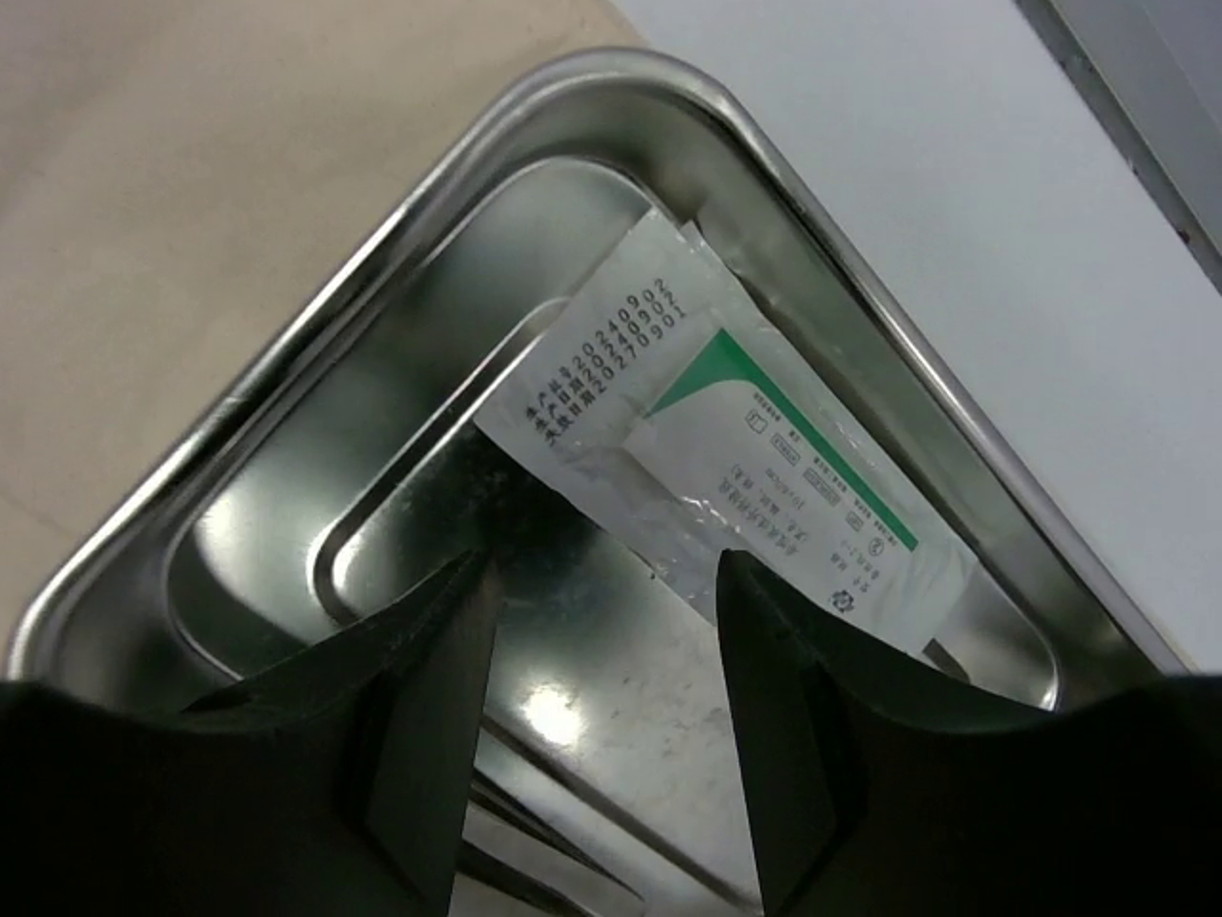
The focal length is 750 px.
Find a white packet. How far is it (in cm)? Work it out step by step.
Pixel: (736, 459)
Opposite edges: (659, 577), (824, 386)
Span in pixels = √((824 − 659)² + (577 − 386)²) = 252 px
Real span ≈ 6.0 cm
Depth = focal length × real span / span in pixels = 750 × 6.0 / 252 = 17.9 cm
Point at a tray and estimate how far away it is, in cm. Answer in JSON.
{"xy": [249, 459], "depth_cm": 15.3}
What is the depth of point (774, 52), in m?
0.17
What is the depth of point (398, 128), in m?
0.15
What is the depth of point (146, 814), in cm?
4.5
